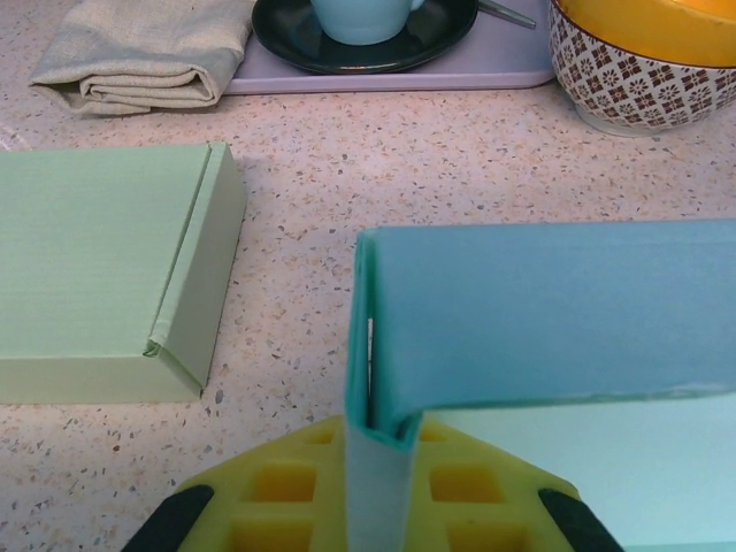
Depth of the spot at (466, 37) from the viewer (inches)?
11.7in
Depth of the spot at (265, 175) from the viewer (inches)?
9.6in
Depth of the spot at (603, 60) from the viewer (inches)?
7.6in
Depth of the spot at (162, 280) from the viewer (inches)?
6.3in
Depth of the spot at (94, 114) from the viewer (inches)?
11.2in
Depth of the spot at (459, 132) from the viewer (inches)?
10.0in
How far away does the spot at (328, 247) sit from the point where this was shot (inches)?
8.4in
